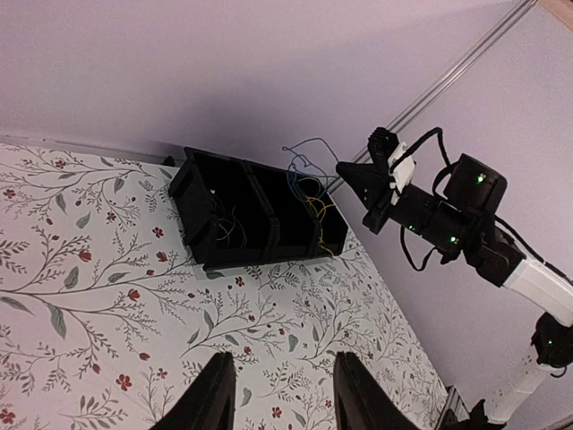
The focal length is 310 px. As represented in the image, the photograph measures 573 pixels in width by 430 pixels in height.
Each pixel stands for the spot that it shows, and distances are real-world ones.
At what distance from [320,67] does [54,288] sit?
547mm

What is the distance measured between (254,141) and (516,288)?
0.549 meters

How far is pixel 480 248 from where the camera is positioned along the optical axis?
0.325 metres

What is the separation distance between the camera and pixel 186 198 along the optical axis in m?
0.433

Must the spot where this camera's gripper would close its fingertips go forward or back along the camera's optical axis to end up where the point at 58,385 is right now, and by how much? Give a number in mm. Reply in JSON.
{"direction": "forward", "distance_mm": 103}

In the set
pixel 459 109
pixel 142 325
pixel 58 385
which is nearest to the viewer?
pixel 58 385

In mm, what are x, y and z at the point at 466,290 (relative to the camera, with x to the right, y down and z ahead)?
(493, 215, 707)

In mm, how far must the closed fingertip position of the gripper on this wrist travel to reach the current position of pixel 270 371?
332

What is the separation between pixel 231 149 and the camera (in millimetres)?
614

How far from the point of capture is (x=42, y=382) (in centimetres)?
18.8

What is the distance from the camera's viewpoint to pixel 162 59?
0.372 metres

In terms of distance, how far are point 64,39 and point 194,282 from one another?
36.4cm

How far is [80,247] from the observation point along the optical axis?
0.303 meters

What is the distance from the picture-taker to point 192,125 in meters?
0.508

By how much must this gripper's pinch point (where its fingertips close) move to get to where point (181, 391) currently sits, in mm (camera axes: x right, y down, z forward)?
(-112, 145, 188)

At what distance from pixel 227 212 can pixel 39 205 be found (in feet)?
0.957

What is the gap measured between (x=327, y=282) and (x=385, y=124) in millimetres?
497

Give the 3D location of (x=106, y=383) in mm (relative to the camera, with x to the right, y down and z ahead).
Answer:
(-174, 170, 232)

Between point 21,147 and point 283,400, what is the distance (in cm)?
49.9

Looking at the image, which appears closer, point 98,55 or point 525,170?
point 98,55

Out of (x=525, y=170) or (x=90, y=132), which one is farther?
(x=525, y=170)

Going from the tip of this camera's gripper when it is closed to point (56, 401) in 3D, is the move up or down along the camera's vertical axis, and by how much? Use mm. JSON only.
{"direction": "down", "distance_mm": 121}

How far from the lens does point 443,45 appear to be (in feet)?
2.021

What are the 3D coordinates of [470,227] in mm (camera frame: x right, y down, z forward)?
(235, 21, 335)

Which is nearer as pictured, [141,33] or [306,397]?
[141,33]

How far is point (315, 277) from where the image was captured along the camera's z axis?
1.961ft

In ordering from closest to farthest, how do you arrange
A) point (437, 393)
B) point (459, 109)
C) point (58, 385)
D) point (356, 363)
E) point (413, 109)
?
point (356, 363), point (58, 385), point (437, 393), point (459, 109), point (413, 109)
